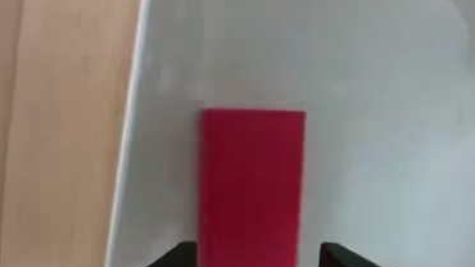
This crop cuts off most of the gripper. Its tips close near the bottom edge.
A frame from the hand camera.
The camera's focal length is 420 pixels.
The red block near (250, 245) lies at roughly 12 centimetres from the camera.
